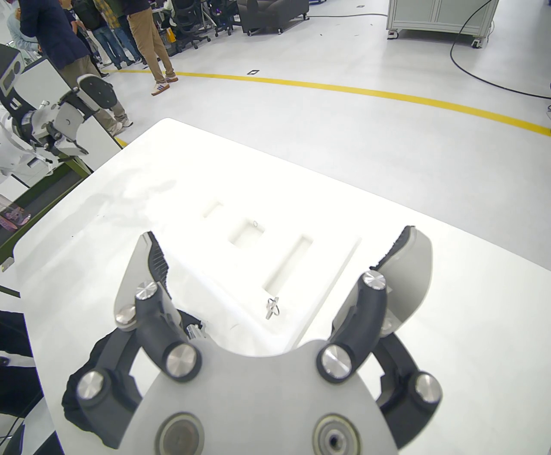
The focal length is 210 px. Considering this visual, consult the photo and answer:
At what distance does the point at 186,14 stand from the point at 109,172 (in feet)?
16.702

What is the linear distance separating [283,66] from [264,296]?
2.757 meters

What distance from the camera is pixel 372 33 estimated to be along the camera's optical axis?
234.3 cm

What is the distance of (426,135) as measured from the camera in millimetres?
1229

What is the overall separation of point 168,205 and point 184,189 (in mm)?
50

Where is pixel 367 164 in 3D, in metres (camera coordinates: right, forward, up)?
(0.596, 1.206, 0.330)

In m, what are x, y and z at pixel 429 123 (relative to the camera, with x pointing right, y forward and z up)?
(1.073, 1.282, 0.634)

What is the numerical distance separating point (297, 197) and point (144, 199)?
0.360 meters

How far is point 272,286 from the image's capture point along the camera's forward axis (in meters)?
0.276

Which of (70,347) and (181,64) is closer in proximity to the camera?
(70,347)

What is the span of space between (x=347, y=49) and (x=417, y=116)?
1500mm

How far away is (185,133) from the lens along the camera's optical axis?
0.611 meters

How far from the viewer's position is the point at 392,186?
1.079 meters

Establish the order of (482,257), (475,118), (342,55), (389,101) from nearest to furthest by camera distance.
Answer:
1. (482,257)
2. (475,118)
3. (389,101)
4. (342,55)

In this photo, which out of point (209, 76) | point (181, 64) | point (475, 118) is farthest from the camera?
point (181, 64)

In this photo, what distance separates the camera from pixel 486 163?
101.5 centimetres

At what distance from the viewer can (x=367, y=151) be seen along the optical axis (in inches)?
49.76

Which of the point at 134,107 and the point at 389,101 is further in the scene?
the point at 134,107

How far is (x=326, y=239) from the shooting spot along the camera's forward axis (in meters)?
0.295

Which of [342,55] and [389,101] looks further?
[342,55]

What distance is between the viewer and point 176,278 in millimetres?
351

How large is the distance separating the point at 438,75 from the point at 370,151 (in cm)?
115.6

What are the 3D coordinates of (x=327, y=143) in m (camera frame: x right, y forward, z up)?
(0.412, 1.390, 0.521)
